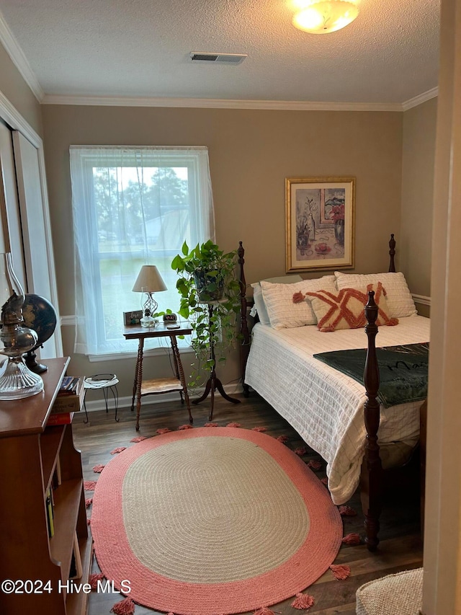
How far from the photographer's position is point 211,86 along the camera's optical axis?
3.42 metres

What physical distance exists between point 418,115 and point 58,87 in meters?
2.94

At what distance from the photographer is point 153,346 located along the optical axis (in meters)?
3.90

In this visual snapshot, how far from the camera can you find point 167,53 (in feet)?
9.04

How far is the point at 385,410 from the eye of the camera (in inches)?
84.3

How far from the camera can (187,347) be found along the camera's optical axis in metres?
4.01

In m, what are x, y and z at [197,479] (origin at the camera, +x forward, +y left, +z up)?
(2.72, 0.20, -1.02)

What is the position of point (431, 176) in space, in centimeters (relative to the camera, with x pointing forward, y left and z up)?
(391, -171, 111)

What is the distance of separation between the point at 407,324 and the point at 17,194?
2849 mm

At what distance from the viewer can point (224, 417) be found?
3.67 meters

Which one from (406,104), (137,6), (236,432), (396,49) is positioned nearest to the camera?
(137,6)

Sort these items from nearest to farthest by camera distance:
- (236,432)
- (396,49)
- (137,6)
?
(137,6), (396,49), (236,432)

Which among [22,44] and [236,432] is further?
[236,432]

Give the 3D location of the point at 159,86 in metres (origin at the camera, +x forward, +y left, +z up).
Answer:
(3.38, 0.52, 1.62)

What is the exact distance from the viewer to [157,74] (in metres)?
3.12

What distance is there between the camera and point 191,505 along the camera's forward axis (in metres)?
2.47

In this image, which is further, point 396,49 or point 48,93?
point 48,93

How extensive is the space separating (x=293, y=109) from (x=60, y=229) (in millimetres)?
2192

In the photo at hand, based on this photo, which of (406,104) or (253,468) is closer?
(253,468)

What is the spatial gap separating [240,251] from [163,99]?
1364 mm

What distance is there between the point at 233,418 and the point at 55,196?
223cm

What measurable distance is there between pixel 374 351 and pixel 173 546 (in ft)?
4.25

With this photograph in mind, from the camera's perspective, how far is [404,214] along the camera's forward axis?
428 centimetres
